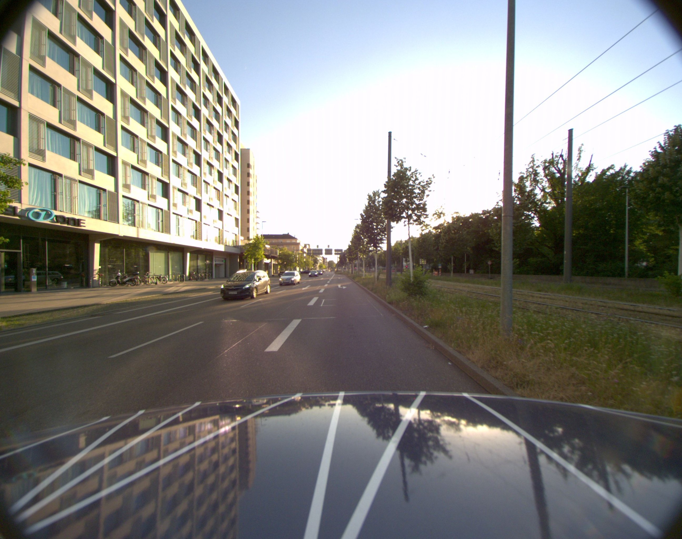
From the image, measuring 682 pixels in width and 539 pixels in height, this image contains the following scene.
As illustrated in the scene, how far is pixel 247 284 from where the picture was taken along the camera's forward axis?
1351cm

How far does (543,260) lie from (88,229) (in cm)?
4788

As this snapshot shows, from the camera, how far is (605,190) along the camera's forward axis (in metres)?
22.6

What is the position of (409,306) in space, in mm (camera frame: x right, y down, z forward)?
(2315, 1186, 8228)

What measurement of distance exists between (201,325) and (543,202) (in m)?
39.4

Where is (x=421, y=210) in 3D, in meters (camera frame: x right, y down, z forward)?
(3.15, -2.48, 9.58)

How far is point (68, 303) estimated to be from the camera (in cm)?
1205

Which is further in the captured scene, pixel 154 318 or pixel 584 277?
pixel 584 277

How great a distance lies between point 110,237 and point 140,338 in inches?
723

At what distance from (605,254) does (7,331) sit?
3974 cm

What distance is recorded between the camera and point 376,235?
61.4ft

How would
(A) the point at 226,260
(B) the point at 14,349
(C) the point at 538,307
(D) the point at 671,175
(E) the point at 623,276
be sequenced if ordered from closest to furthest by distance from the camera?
(B) the point at 14,349 < (C) the point at 538,307 < (D) the point at 671,175 < (E) the point at 623,276 < (A) the point at 226,260

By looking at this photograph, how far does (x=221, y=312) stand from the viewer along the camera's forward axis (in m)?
10.2

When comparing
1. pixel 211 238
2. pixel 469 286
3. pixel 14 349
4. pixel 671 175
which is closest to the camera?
pixel 14 349

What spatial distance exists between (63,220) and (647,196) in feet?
100

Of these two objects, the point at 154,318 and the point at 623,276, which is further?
the point at 623,276

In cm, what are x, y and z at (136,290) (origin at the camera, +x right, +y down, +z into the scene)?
(-1574, 141, 1827)

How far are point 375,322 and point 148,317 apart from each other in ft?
29.1

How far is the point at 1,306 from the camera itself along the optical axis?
1086 centimetres

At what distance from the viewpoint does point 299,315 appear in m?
8.88

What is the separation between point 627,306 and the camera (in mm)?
9079

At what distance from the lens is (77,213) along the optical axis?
15.9m

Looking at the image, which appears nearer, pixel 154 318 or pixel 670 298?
pixel 154 318
